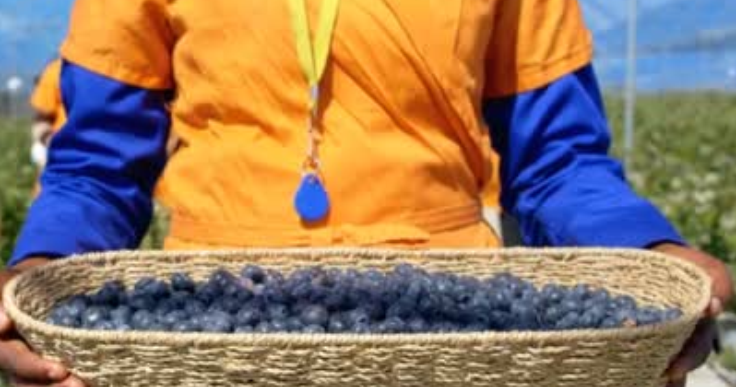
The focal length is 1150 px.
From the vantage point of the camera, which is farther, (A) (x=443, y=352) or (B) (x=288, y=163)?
(B) (x=288, y=163)

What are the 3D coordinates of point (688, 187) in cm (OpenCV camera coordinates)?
(184, -4, 674)

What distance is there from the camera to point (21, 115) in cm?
3311

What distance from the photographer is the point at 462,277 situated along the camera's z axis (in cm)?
130

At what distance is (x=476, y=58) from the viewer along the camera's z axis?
140cm

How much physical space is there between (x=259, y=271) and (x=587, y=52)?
22.0 inches

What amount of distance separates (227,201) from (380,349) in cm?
40

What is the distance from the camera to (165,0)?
141 centimetres

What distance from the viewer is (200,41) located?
1.36m

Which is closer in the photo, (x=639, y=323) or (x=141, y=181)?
(x=639, y=323)

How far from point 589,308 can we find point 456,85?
1.09 ft

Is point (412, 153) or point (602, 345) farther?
point (412, 153)

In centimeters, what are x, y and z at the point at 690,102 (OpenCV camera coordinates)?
(616, -174, 2241)

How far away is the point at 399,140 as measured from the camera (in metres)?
1.34

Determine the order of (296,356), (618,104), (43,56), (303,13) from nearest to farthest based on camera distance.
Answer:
(296,356) → (303,13) → (618,104) → (43,56)

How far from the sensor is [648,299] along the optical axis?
131 centimetres

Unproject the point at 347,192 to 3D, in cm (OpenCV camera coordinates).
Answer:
(-2, 0, 134)

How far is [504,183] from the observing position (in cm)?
158

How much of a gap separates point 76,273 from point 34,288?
11 centimetres

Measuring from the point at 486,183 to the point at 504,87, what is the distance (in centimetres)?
13

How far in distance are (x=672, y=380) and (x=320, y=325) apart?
0.38m

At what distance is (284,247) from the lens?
52.1 inches

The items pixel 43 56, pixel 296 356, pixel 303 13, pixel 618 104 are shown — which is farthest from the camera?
pixel 43 56
